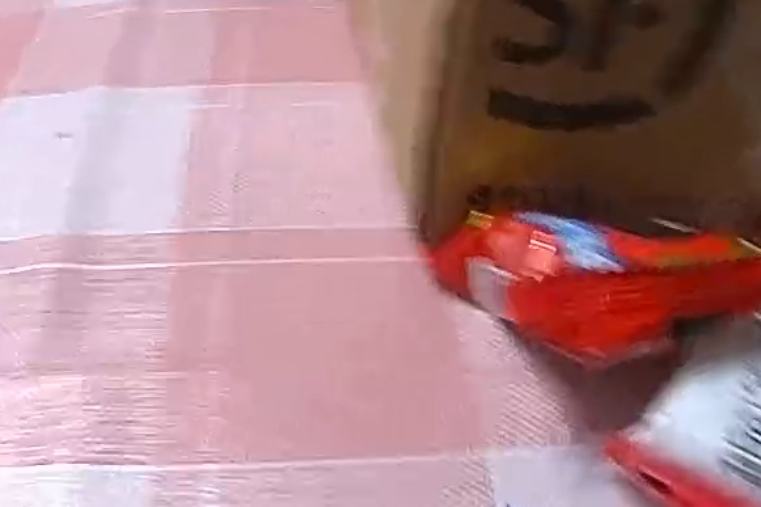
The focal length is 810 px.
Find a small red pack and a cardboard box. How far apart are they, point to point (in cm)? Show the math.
Small red pack: at (593, 291), depth ≈ 17.2 cm
Cardboard box: at (629, 7), depth ≈ 17.9 cm
Offset in the image plane ≈ 7.1 cm
Depth offset = 17.9 - 17.2 = 0.7 cm
Straight-line distance = sqrt(offset in the image plane^2 + depth offset^2) = sqrt(7.1^2 + 0.7^2) = 7.1 cm
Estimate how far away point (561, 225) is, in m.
0.187
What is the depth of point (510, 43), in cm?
18.4
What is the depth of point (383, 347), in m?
0.221
